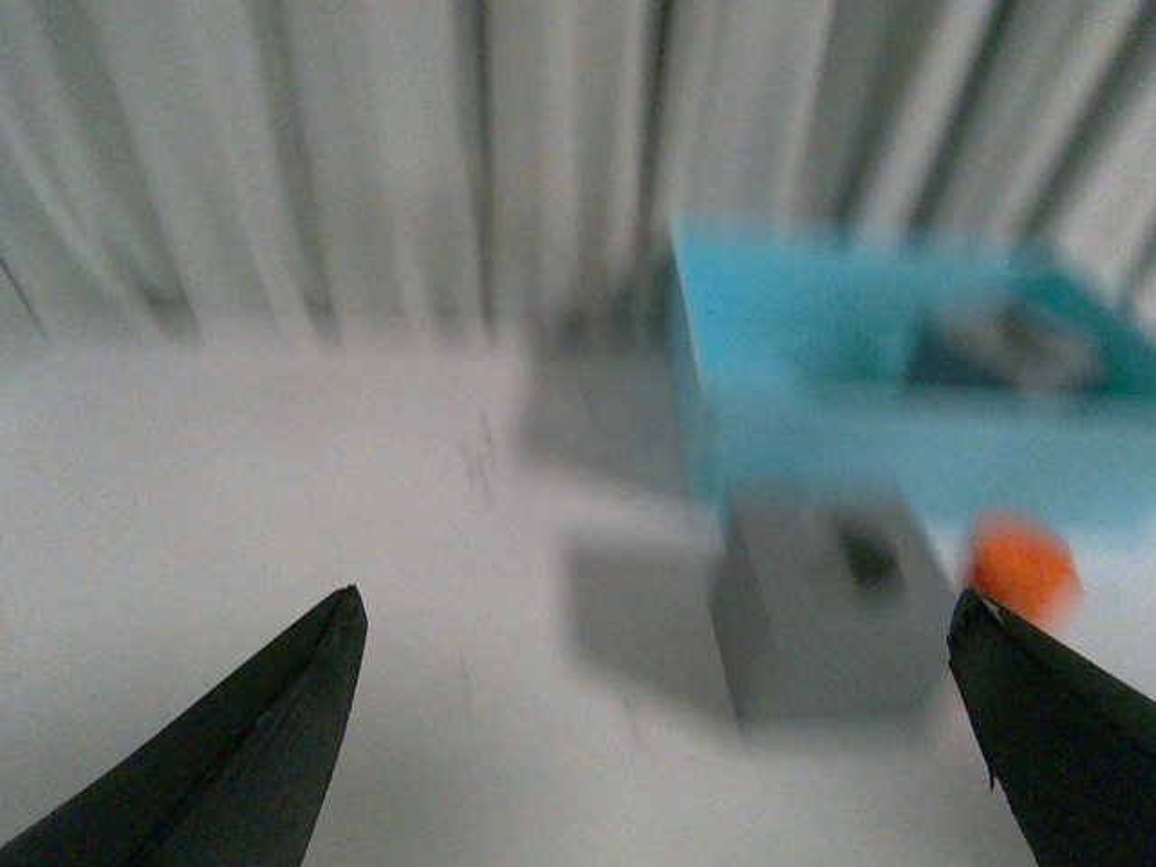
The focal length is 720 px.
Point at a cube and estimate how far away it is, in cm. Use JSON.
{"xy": [822, 602], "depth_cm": 30.5}
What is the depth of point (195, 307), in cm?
60.7
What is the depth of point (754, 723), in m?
0.341
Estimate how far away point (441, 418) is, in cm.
52.6
